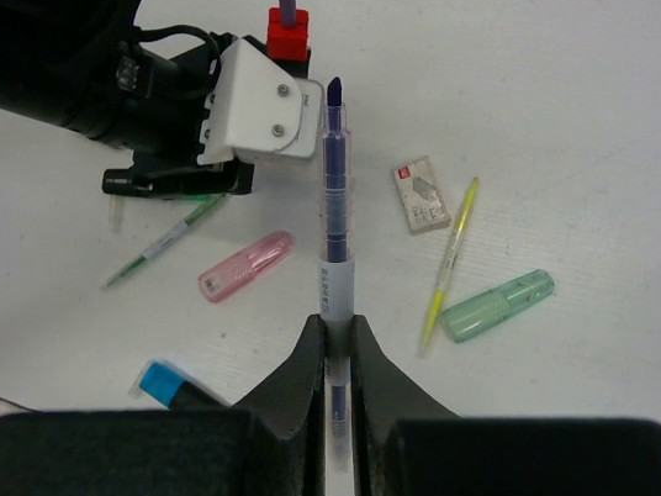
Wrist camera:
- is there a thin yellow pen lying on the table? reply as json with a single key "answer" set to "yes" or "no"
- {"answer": "yes"}
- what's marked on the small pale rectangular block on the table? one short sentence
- it has a small red patch and some printed lettering on it.
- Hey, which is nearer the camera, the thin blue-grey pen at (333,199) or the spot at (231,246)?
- The thin blue-grey pen at (333,199).
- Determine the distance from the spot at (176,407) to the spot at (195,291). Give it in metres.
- 0.096 meters.
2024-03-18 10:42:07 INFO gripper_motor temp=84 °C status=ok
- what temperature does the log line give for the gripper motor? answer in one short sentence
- the log gives the gripper motor temperature as 84 °C.
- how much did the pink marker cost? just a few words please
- can't tell from the photo
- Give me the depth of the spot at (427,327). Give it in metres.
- 0.368 meters.
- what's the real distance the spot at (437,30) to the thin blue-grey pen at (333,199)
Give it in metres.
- 0.344 meters.
